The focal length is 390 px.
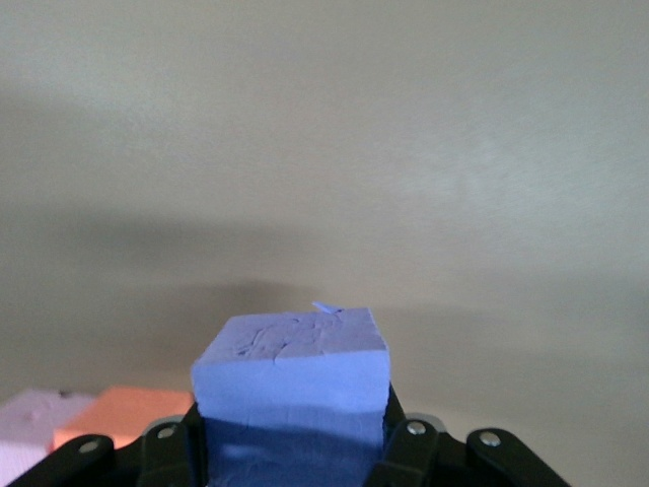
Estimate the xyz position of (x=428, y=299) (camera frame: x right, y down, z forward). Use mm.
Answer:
(71, 38, 276)

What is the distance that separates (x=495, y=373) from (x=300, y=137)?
216mm

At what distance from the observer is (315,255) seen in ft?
0.899

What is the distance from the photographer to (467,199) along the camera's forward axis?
269 mm

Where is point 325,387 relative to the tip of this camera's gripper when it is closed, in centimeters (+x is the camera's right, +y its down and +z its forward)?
(1.0, -1.6, -4.4)

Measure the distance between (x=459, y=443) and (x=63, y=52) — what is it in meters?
0.328

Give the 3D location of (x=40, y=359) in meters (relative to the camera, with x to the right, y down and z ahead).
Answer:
(-0.213, 0.085, 0.288)

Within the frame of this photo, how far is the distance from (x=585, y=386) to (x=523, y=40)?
244 millimetres

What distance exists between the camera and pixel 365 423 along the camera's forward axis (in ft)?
0.396

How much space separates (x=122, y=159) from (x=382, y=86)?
187mm

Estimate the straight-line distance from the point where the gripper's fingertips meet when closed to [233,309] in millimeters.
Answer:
127

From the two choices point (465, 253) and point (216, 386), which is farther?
point (465, 253)

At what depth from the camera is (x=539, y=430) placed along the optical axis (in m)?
0.283

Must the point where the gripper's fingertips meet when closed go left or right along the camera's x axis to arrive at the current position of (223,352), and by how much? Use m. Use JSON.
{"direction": "left", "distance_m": 0.022}

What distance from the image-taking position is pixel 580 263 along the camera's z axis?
0.271 meters

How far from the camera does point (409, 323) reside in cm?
27.8

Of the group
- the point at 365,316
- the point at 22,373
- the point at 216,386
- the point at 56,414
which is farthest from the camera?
the point at 22,373

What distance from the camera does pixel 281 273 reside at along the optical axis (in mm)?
275

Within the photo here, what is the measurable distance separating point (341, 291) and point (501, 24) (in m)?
0.208

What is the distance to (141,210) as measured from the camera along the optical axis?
27.4cm

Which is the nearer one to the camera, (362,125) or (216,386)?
(216,386)

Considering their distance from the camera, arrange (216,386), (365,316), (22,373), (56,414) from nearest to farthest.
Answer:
(216,386)
(365,316)
(56,414)
(22,373)

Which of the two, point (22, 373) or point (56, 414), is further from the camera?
point (22, 373)

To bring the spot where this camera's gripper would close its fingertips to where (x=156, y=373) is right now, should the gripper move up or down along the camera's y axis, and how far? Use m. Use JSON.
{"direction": "down", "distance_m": 0.034}

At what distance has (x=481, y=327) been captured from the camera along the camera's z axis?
27.7cm

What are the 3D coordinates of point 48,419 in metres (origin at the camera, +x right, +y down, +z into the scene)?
(-0.182, 0.114, 0.254)
